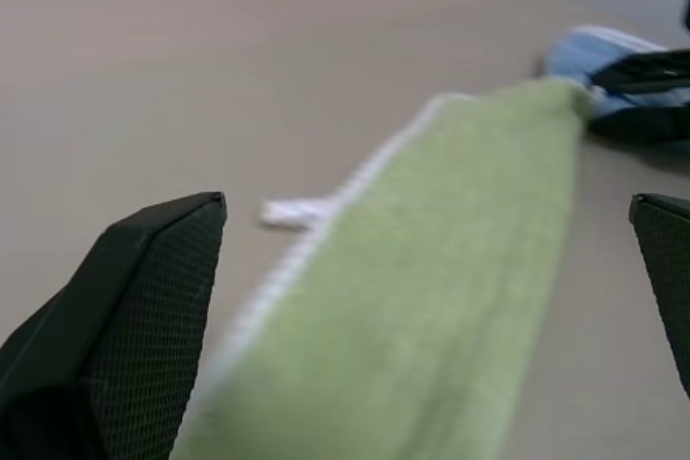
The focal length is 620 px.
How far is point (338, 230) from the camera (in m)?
0.284
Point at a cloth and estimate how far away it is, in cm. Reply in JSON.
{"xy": [352, 410], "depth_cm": 20.8}
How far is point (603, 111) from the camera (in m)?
0.426
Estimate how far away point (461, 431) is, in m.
0.213
